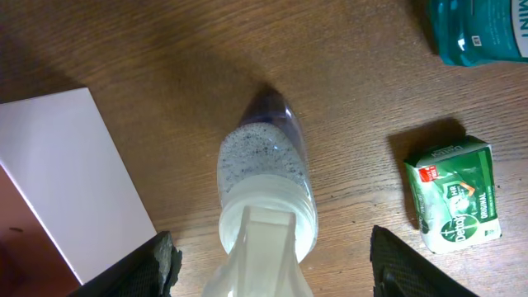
Operator: Determine if the end effector, advanced 0.05 m along its pointing direction, would still be short of the pump bottle.
Robot: no
Operator: 0.04 m forward along the gripper axis — would that still leave it short of the soap box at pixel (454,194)?
Robot: yes
Operator: How far away from the viewer does the container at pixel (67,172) sit (m)? Just the number.
Robot: 0.19
Operator: how far to strafe and how far to raise or lower to aim at the teal packet
(in m)
Robot: right: 0.12, up: 0.07
Operator: The teal packet: how far in front of the fingers, along the direction the hand points (m)? Just the number.
Robot: 0.08
Operator: how much do we shift the wrist sideways to center the fingers on the soap box
(in m)
Robot: right: 0.14
Operator: Is the container on the gripper's right or left side?
Robot: left
